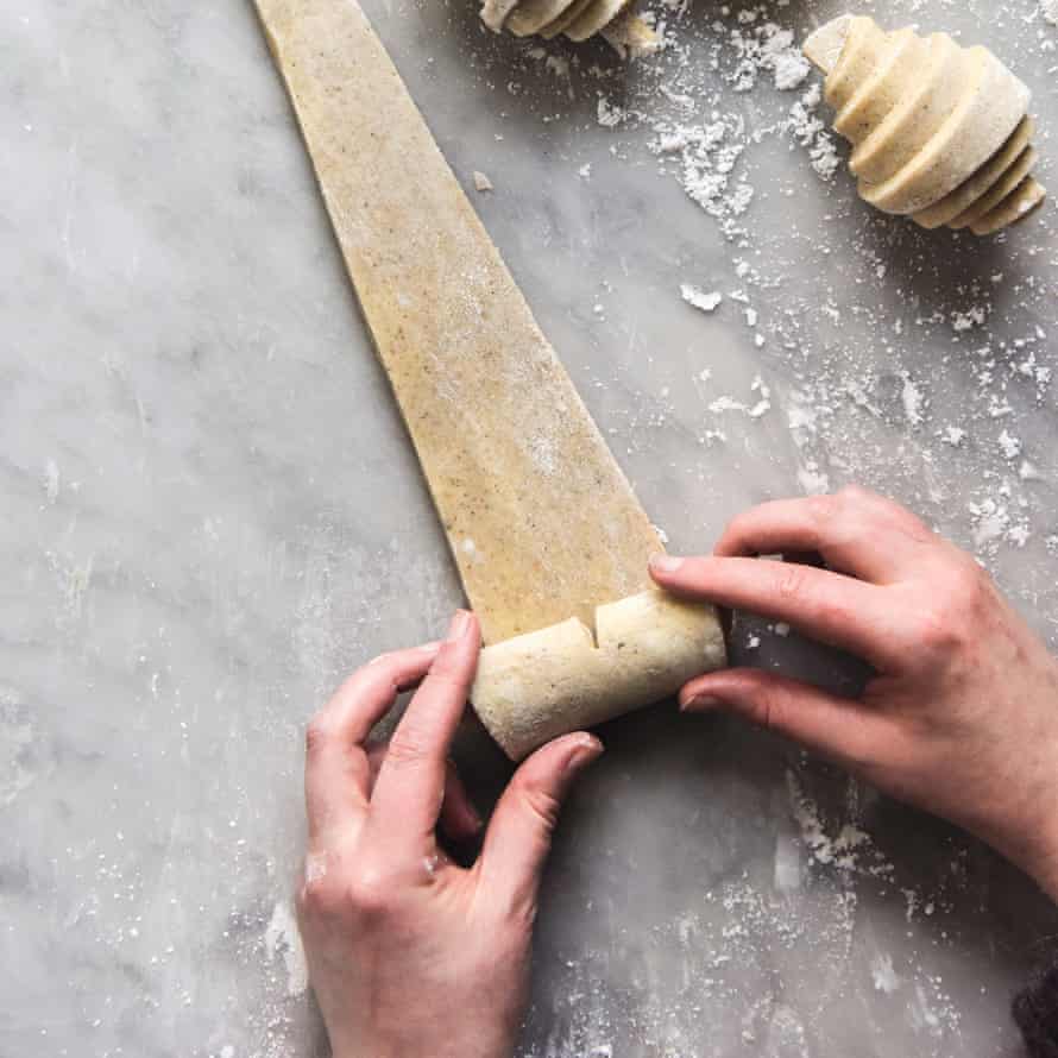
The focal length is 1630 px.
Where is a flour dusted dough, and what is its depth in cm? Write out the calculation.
Location: (592, 672)
Edges: (476, 710), (718, 622)
Apparent size = √((718 - 476)² + (710 - 622)²) = 258 px
Actual size ≈ 8.2 cm
Depth = focal length × actual size / apparent size = 1630 × 8.2 / 258 = 51.8 cm
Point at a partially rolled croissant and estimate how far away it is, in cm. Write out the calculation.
Location: (931, 125)
Edges: (824, 27), (1028, 213)
Apparent size = √((1028 - 824)² + (213 - 27)²) = 276 px
Actual size ≈ 8.9 cm
Depth = focal length × actual size / apparent size = 1630 × 8.9 / 276 = 52.6 cm
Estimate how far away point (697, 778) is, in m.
0.546
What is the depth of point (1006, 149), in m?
0.525
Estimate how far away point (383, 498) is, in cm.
56.0
